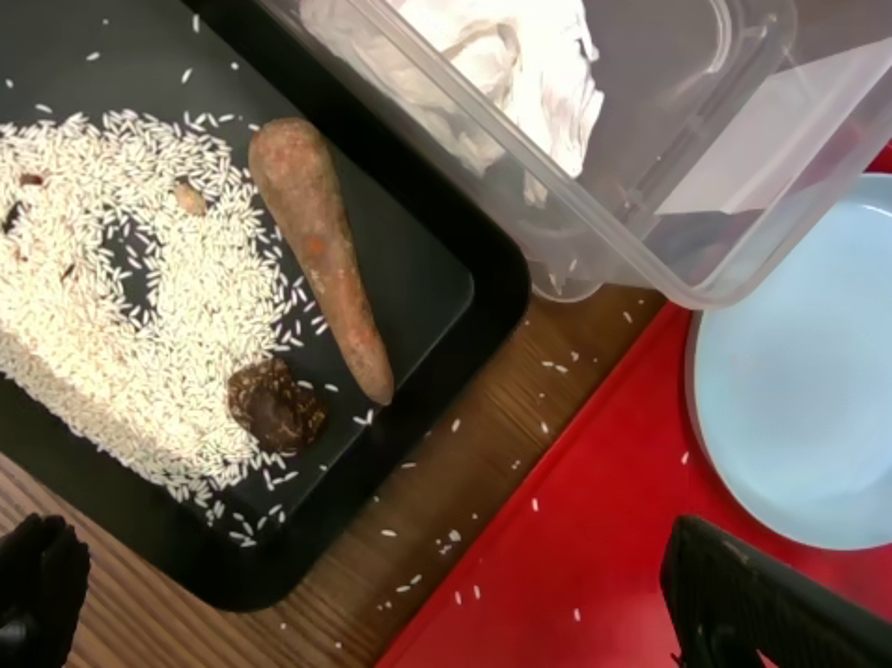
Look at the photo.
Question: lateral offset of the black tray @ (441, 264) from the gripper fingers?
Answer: The side-to-side move that centers the gripper on the black tray @ (441, 264) is 3.1 centimeters right.

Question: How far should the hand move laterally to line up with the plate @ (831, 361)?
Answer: Lining my fingers up with the plate @ (831, 361) takes a sideways move of 23.6 centimeters right.

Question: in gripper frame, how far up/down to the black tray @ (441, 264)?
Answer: The TCP, moving up or down in the gripper frame to center on the black tray @ (441, 264), needs to go 2.1 centimeters down.

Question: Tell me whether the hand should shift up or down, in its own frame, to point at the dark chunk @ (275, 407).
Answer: To aim directly at the dark chunk @ (275, 407), the end effector must shift, in its own frame, down.

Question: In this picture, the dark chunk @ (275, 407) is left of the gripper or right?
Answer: To line up with the dark chunk @ (275, 407), the gripper must shift left.

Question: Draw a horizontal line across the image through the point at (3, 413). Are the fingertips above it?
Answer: No.

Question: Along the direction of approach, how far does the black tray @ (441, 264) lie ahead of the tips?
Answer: For the fingertips to be even with the black tray @ (441, 264), the arm must advance 19.2 centimeters.

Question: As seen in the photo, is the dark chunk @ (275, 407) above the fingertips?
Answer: Yes.

